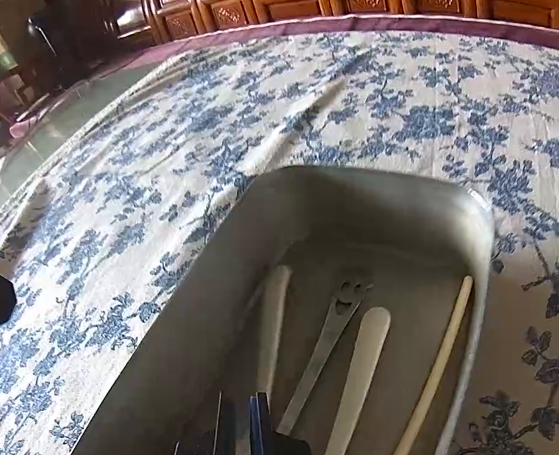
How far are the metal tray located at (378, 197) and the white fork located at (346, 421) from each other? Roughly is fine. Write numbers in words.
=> One hundred eleven millimetres.
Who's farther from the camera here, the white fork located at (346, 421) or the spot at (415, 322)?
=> The spot at (415, 322).
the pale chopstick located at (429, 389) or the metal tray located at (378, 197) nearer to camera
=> The pale chopstick.
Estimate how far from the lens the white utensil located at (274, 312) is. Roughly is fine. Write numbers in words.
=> Two hundred three millimetres.
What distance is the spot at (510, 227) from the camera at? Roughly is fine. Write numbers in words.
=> Two hundred fifteen millimetres.
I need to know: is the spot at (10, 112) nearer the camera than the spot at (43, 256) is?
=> No.
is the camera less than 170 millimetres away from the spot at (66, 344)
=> No.
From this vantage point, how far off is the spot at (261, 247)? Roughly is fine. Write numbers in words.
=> Two hundred fifteen millimetres.
